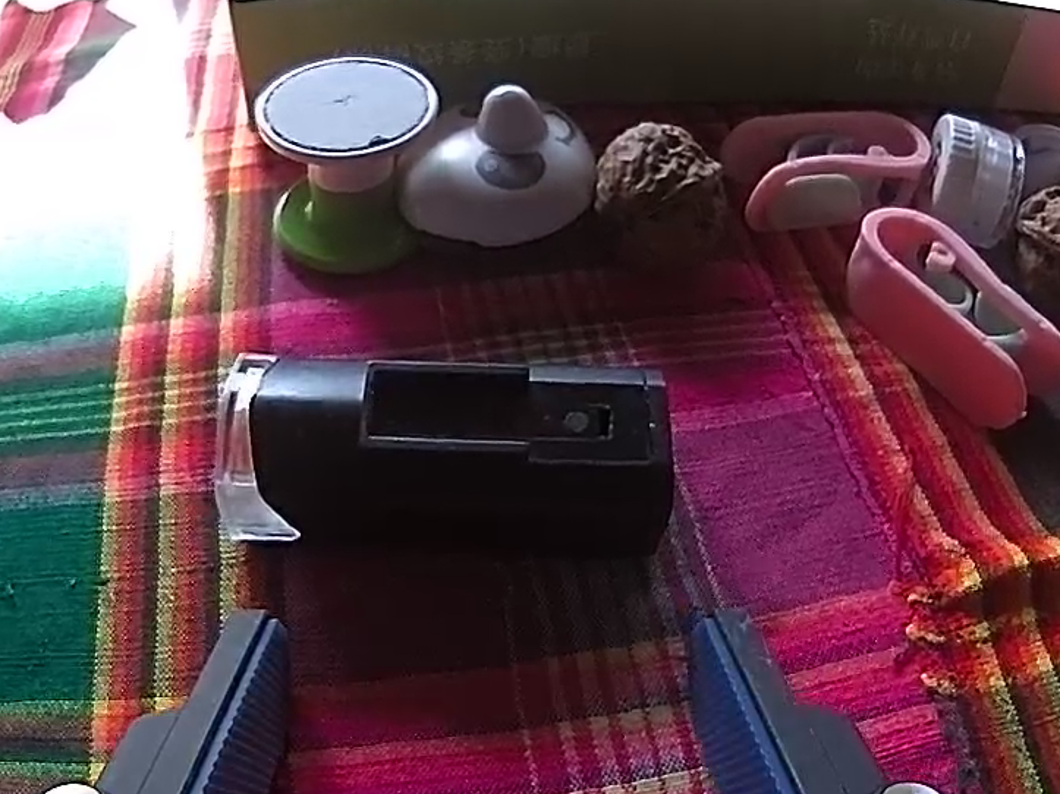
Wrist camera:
Suppose you trimmed away the right half of the picture. Would most of the round spool remain?
Answer: Yes
For an observer opposite the camera and looking at it, does the white cap @ (x=977, y=160) appear to the right of the black block @ (x=449, y=453)?
Answer: No
From the camera's perspective, is 'to the right of the round spool' a wrong description of where the white cap @ (x=977, y=160) is?
Answer: No
